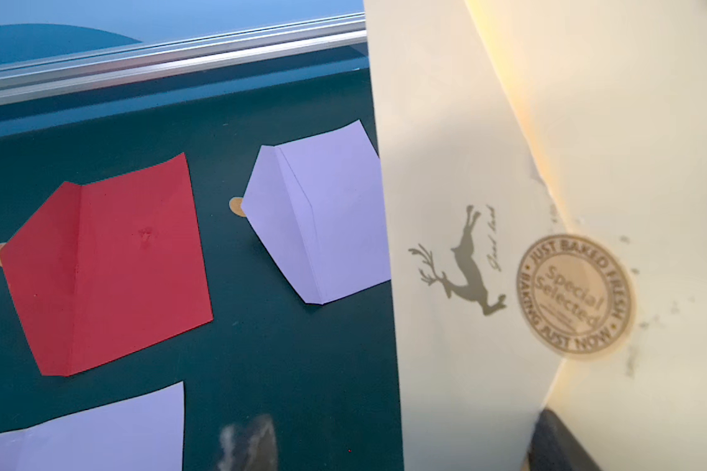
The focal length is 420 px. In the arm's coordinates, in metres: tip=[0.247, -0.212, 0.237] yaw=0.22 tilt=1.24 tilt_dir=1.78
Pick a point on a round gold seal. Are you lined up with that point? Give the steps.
Round gold seal: at (570, 283)
Where the gripper would land if lowered straight down: (402, 432)
Gap right in the image ~ 0.034 m
Gap up in the image ~ 0.015 m
Image right, in the arm's axes = (cos(yaw), sin(yaw)) = (cos(0.22), sin(0.22)) = (0.976, 0.218)
Image up, in the arm's axes = (-sin(yaw), cos(yaw)) = (-0.218, 0.976)
Move = gap right * image right + gap up * image up = 0.034 * (0.976, 0.218) + 0.015 * (-0.218, 0.976) = (0.030, 0.022) m
Goal = tip + move = (0.247, -0.212) + (0.030, 0.022) = (0.277, -0.190) m
Length of the move = sqrt(0.030**2 + 0.022**2) = 0.037 m
Lined up (within 0.02 m)? 0.037 >= 0.02, so no
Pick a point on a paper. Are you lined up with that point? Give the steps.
Paper: at (106, 278)
Where the gripper would land if lowered straight down: (402, 432)
Gap right in the image ~ -0.263 m
Gap up in the image ~ 0.176 m
Image right, in the arm's axes = (cos(yaw), sin(yaw)) = (cos(0.22), sin(0.22)) = (0.976, 0.218)
Image up, in the arm's axes = (-sin(yaw), cos(yaw)) = (-0.218, 0.976)
Move = gap right * image right + gap up * image up = -0.263 * (0.976, 0.218) + 0.176 * (-0.218, 0.976) = (-0.295, 0.114) m
Goal = tip + move = (0.247, -0.212) + (-0.295, 0.114) = (-0.048, -0.098) m
Length of the move = sqrt((-0.295)**2 + 0.114**2) = 0.316 m
Lined up (within 0.02 m)? 0.316 >= 0.02, so no
